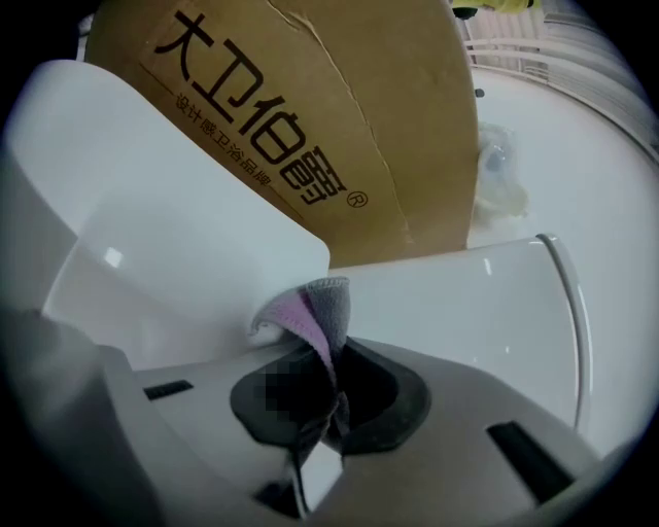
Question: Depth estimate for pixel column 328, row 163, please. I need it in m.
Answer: 0.190 m.

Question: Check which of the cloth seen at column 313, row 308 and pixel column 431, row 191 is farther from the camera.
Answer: Pixel column 431, row 191.

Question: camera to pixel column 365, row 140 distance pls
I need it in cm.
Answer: 15.8 cm.

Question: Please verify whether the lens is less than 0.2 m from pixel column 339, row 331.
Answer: Yes.

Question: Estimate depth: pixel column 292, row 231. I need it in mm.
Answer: 146 mm.

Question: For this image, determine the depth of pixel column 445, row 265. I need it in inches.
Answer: 12.6 in.

